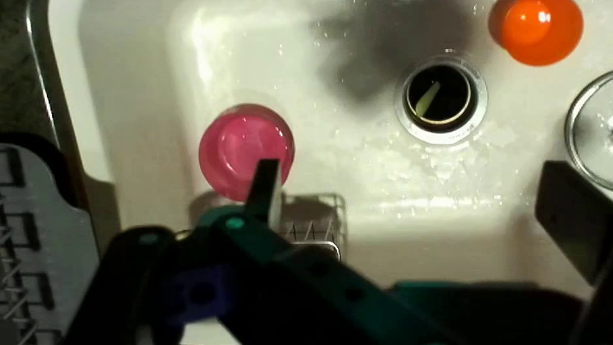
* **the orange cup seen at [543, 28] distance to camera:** 47.8 centimeters.
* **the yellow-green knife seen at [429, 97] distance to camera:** 60.6 centimeters.
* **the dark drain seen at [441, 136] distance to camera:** 61.2 centimeters.
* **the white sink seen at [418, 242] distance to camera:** 62.6 centimeters.
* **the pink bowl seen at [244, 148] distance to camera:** 64.6 centimeters.
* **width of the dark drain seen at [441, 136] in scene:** 10.7 centimeters.
